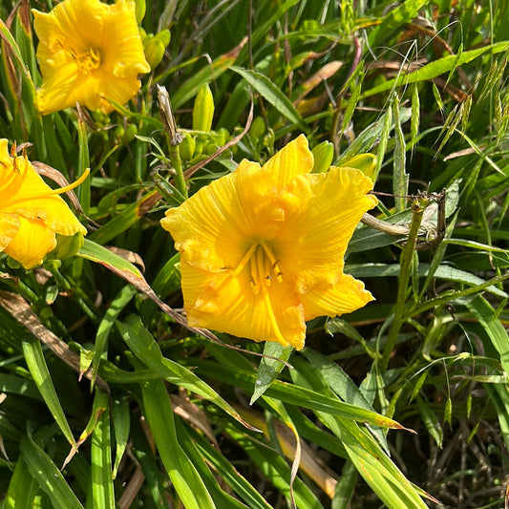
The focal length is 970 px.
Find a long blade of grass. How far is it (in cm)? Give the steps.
Position in the image: (173, 448)
Opposite edges: (145, 382), (199, 508)
Span in the image = sqrt((199 - 145)**2 + (508 - 382)**2) = 137 px
Physical span ~ 7.0 cm
Distance from the camera = focal length * physical span / span in the image = 970 * 7.0 / 137 = 49.6 cm
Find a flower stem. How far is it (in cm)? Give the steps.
Position in the image: (403, 278)
Opposite edges: (382, 371), (420, 198)
Span in the image = sqrt((420 - 382)**2 + (371 - 198)**2) = 177 px
Physical span ~ 8.9 cm
Distance from the camera = focal length * physical span / span in the image = 970 * 8.9 / 177 = 48.8 cm
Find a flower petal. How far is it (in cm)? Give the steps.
Position in the image: (226, 218)
Opposite edges: (179, 250), (273, 186)
Span in the image = sqrt((273 - 179)**2 + (250 - 186)**2) = 114 px
Physical span ~ 5.1 cm
Distance from the camera = focal length * physical span / span in the image = 970 * 5.1 / 114 = 43.4 cm
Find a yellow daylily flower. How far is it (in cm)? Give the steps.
Position in the image: (270, 246)
Opposite edges: (188, 317), (360, 172)
Span in the image = sqrt((360 - 188)**2 + (317 - 172)**2) = 225 px
Physical span ~ 10.2 cm
Distance from the camera = focal length * physical span / span in the image = 970 * 10.2 / 225 = 44.0 cm
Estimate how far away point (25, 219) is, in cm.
45.5
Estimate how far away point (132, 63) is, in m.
0.526
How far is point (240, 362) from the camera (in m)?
0.532
